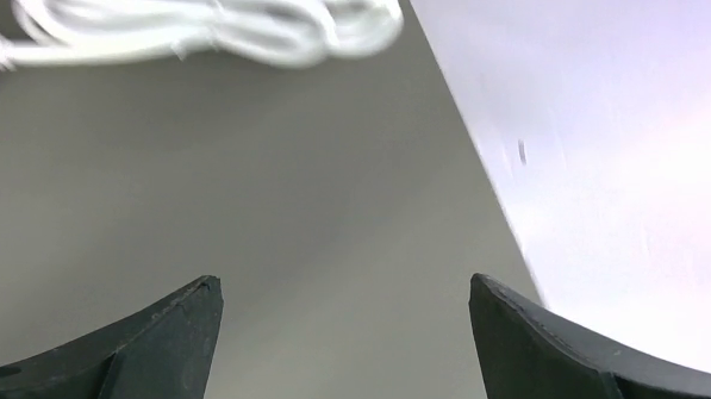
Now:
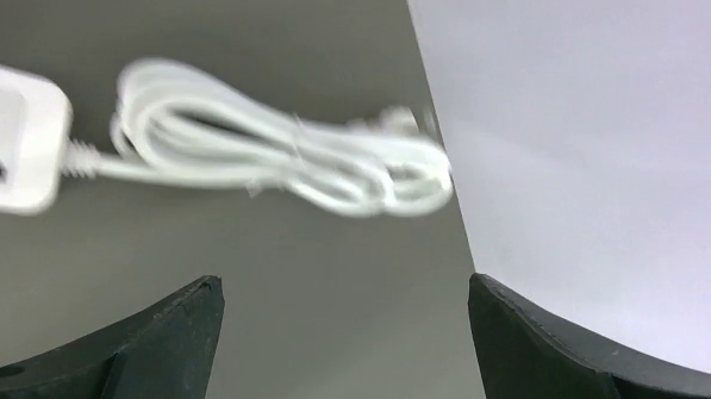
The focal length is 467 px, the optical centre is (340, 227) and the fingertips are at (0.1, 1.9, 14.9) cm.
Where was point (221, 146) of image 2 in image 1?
[131, 9]
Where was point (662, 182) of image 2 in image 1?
out of view
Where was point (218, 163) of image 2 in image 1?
[135, 29]
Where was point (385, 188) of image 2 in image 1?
[325, 27]
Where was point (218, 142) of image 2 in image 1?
[126, 4]
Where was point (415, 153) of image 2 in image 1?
out of view
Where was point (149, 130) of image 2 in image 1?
[48, 3]
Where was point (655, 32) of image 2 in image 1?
out of view
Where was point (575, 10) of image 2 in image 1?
out of view
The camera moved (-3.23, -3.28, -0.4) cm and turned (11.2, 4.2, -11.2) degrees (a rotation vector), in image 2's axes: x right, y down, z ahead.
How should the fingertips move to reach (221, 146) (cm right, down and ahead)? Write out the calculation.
In image 1: (131, 9)
Lens distortion: small
Corrected for the turn = (131, 9) rotated by (-11.2, -4.2, 11.2) degrees = (143, 70)
Disparity in x = 143 - 221 = -78 px
Pixels from centre = 143 - 340 = -197 px
Depth = (focal length * move right - pixels from centre * move ahead) / disparity = (467 * (-3.23) - (-197) * (-0.4)) / (-78) = (-1508.41 - 78.8) / (-78) = -1587.21 / (-78) = 20.3 cm
Right of the camera = (x - centre x) * depth / focal length = (221 - 340) * 20.3 / 467 = -5.2 cm
Down from the camera = (y - centre y) * depth / focal length = (146 - 227) * 20.3 / 467 = -3.5 cm
Offset = (right, down, depth) - fingertips = (-5.2, -3.5, 20.3) - (0.1, 1.9, 14.9) = (-5.3, -5.4, 5.4) cm
Between the fingers? no
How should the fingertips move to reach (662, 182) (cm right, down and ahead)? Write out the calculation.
In image 1: out of view, so can't triangulate
Depth by eye: about 21.5 cm
Right of the camera: about 15.0 cm
Down from the camera: about -2.1 cm
Offset = (right, down, depth) - fingertips = (15.0, -2.1, 21.5) - (0.1, 1.9, 14.9) = (14.9, -4.0, 6.6) cm
Between the fingers? no
